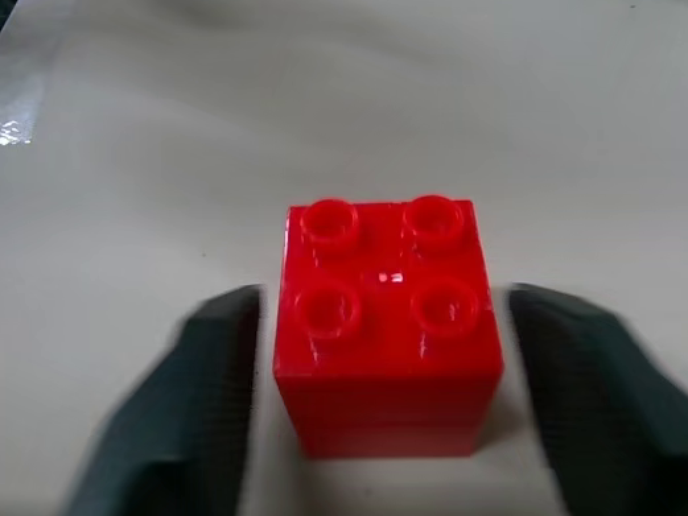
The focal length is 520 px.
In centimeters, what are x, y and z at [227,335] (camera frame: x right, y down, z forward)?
(-1.9, 1.2, 8.4)

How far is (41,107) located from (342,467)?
5.87 inches

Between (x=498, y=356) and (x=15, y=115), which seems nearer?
(x=498, y=356)

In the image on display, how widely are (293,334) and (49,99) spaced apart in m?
0.142

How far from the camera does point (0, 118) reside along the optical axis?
16.5 cm

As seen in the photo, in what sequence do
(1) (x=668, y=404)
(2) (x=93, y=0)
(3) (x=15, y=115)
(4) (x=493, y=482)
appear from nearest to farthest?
(1) (x=668, y=404) < (4) (x=493, y=482) < (3) (x=15, y=115) < (2) (x=93, y=0)

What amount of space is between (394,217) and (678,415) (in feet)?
0.161

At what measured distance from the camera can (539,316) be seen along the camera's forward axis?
0.092 m

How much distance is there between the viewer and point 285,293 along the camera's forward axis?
0.270 ft

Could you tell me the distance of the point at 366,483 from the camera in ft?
0.304

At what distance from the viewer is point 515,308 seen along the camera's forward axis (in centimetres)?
10.1

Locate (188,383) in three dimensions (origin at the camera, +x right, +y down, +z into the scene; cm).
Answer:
(-2.2, 1.7, 7.3)

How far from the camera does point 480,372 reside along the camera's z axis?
0.073 meters

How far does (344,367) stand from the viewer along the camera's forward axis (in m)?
0.074

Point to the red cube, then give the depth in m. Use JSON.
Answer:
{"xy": [390, 306], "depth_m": 0.080}

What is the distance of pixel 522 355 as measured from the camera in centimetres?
9.8

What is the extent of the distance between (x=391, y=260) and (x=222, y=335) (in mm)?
30

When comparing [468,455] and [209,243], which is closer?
[468,455]
